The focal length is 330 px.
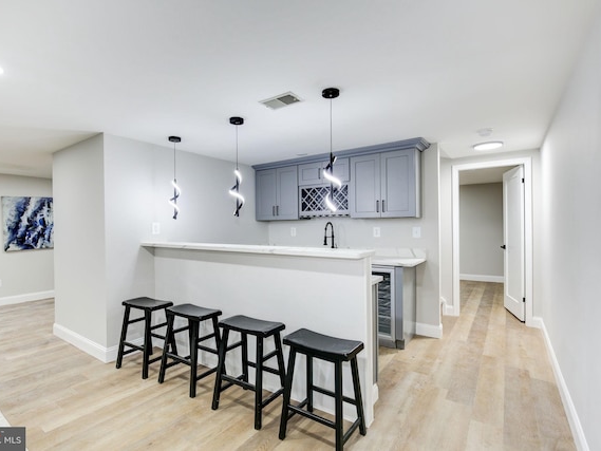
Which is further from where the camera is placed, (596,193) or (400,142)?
(400,142)

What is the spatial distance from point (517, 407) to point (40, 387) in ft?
12.3

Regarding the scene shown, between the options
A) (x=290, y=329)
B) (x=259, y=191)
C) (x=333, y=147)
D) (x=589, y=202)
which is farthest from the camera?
(x=259, y=191)

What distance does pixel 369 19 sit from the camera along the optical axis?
1.52 m

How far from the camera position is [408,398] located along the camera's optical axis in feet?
8.32

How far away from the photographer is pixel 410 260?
12.2 ft

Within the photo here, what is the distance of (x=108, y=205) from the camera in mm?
3196

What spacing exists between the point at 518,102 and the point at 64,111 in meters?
3.56

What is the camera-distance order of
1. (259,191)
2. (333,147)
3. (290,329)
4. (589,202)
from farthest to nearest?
(259,191) > (333,147) > (290,329) > (589,202)

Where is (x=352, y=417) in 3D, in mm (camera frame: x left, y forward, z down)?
(-348, 2235, 1299)

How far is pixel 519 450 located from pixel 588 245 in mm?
1249

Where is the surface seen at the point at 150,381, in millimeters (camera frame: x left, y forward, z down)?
(1299, 2806, 1353)

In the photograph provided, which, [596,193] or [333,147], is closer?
[596,193]

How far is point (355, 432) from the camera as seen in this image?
2.12 metres

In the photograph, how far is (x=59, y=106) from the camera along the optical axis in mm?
2453

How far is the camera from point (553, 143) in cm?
301

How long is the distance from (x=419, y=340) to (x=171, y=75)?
3.59 metres

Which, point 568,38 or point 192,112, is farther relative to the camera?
point 192,112

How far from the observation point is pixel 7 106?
2.42 m

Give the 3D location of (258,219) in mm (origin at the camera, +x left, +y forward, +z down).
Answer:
(665, 5126, -99)

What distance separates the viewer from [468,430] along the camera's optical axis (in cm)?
215

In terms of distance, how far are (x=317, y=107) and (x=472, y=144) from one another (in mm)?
2242

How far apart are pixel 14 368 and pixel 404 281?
394cm
